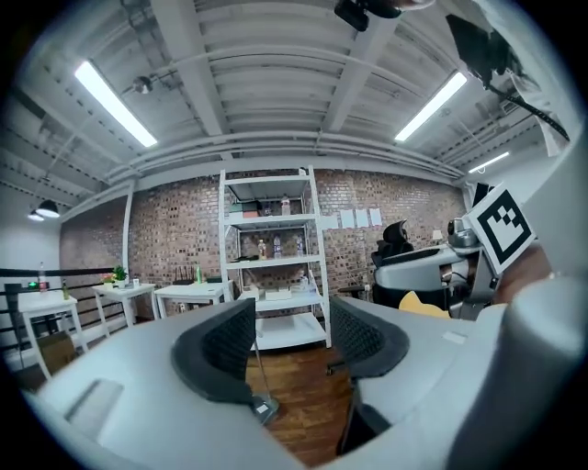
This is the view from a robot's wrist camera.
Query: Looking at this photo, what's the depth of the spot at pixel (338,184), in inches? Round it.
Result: 85
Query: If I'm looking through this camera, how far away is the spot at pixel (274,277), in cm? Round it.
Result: 182
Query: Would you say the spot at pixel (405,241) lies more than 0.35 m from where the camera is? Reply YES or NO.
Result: YES.
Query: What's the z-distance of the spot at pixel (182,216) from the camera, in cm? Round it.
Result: 173
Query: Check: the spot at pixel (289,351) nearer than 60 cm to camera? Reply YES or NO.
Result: NO.
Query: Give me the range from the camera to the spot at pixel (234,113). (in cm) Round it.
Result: 142
